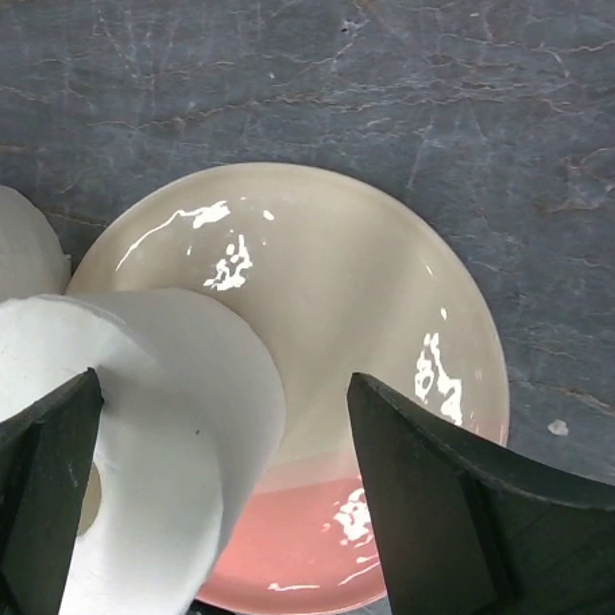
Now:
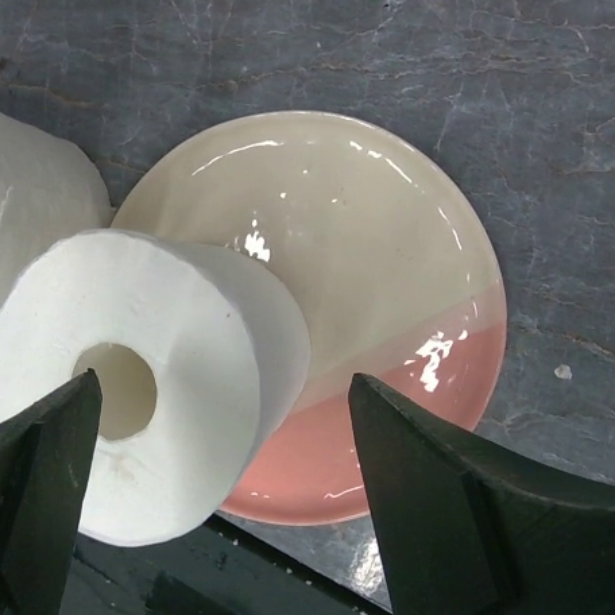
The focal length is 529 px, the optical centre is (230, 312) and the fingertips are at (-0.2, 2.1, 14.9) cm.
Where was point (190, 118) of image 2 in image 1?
[135, 161]
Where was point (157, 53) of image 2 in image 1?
[93, 89]
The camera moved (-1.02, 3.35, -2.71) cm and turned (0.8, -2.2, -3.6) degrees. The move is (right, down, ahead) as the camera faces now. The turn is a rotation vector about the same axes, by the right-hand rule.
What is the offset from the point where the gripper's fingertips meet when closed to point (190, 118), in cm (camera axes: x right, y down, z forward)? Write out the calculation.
Match in image 1: (135, 161)
Lens distortion: small
Corrected for the turn = (135, 161) rotated by (-0.8, 2.2, 3.6) degrees = (165, 165)
Disparity in y = 165 − 118 = 47 px
Pixels from centre = 165 − 312 = -147 px
Depth = (focal length × move down − pixels from centre × move ahead) / disparity = (529 × 3.35 − (-147) × (-2.71)) / 47 = (1772.15 − 398.37) / 47 = 1373.78 / 47 = 29.2 cm
Right of the camera = (x − centre x) × depth / focal length = (190 − 230) × 29.2 / 529 = -2.2 cm
Down from the camera = (y − centre y) × depth / focal length = (118 − 312) × 29.2 / 529 = -10.7 cm
Offset = (right, down, depth) − fingertips = (-2.2, -10.7, 29.2) − (-0.2, 2.1, 14.9) = (-2.0, -12.8, 14.3) cm
Would the fingertips close on that exact spot? no
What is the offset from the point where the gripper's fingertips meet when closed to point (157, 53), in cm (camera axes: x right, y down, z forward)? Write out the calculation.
Match in image 1: (93, 89)
Lens distortion: small
Corrected for the turn = (93, 89) rotated by (-0.8, 2.2, 3.6) degrees = (129, 92)
Disparity in y = 92 − 53 = 39 px
Pixels from centre = 92 − 312 = -220 px
Depth = (focal length × move down − pixels from centre × move ahead) / disparity = (529 × 3.35 − (-220) × (-2.71)) / 39 = (1772.15 − 596.2) / 39 = 1175.95 / 39 = 30.2 cm
Right of the camera = (x − centre x) × depth / focal length = (157 − 230) × 30.2 / 529 = -4.2 cm
Down from the camera = (y − centre y) × depth / focal length = (53 − 312) × 30.2 / 529 = -14.8 cm
Offset = (right, down, depth) − fingertips = (-4.2, -14.8, 30.2) − (-0.2, 2.1, 14.9) = (-4.0, -16.9, 15.3) cm
Would the fingertips close on that exact spot? no
